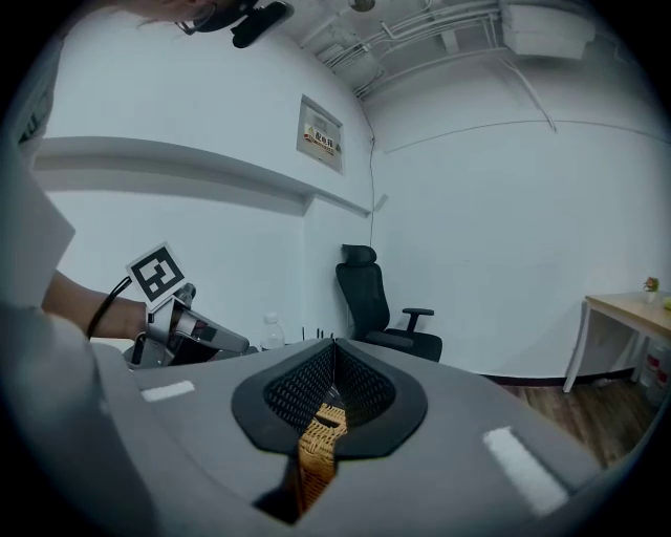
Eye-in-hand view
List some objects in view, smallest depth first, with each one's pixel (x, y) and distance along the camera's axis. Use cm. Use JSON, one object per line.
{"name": "clear plastic bottle", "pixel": [273, 335], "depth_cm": 32.4}
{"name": "black office chair", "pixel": [360, 279], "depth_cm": 110.0}

